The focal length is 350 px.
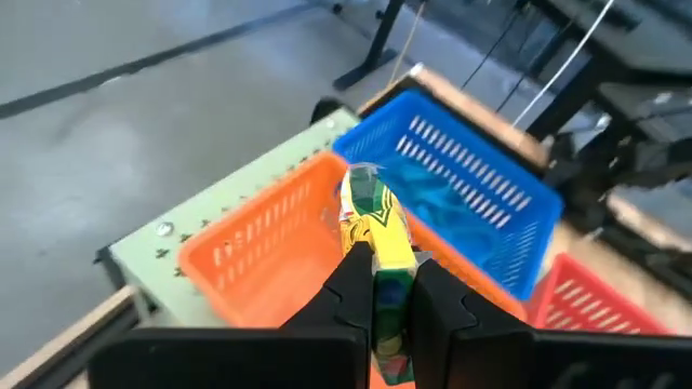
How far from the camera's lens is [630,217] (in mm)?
717

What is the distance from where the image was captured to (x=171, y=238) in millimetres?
216

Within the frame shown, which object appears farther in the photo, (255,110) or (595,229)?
(255,110)

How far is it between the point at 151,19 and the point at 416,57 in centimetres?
178.3

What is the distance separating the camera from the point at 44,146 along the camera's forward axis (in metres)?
1.277

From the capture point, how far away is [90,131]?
54.17 inches

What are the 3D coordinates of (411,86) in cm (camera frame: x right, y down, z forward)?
(12.7, -22.9, 71.7)

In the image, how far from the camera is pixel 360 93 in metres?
2.107

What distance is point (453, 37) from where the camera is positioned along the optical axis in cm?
315.9

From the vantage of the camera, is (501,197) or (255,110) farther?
(255,110)

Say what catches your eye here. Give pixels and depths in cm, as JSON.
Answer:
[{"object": "orange basket", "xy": [254, 243], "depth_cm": 20.2}, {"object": "yellow crayon pack", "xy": [378, 240], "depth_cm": 9.5}, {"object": "blue basket", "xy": [476, 195], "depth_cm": 30.6}]

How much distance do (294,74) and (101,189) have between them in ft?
3.994

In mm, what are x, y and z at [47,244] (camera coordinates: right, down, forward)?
(-946, 144, 1085)

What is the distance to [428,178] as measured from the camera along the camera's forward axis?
0.306 meters

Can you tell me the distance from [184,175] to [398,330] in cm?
147.8

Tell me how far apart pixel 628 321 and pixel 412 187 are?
178 mm

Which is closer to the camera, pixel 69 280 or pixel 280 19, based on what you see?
pixel 69 280

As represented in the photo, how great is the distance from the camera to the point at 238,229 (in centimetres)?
18.1
